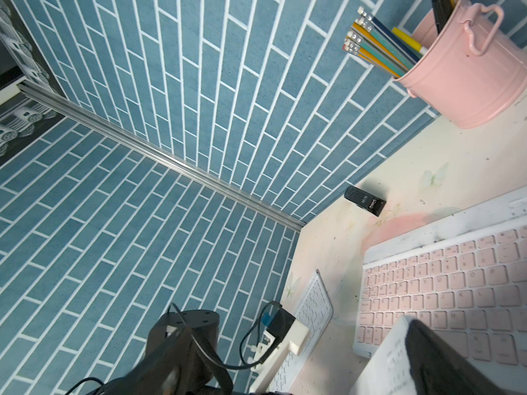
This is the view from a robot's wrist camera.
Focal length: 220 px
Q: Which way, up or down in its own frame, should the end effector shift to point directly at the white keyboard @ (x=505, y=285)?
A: down
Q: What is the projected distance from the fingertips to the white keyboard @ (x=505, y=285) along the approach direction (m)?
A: about 0.074 metres
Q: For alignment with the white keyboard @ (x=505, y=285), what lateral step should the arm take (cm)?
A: right: 17.3 centimetres
